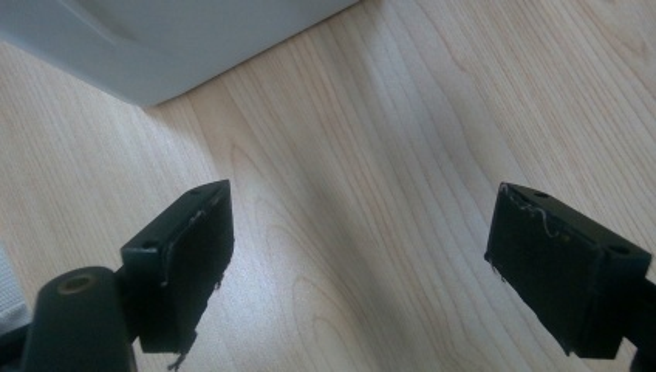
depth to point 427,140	17.9cm
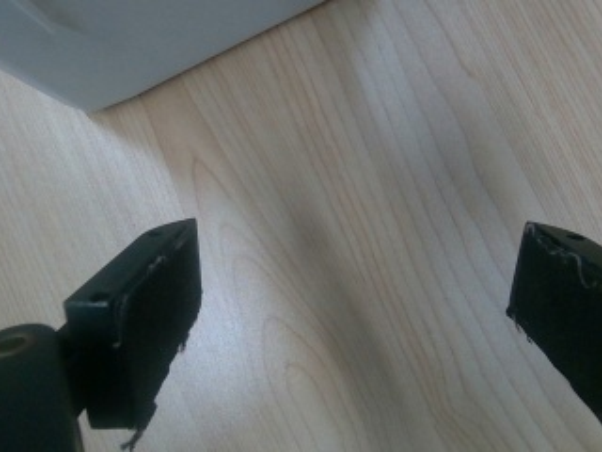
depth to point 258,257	17.9cm
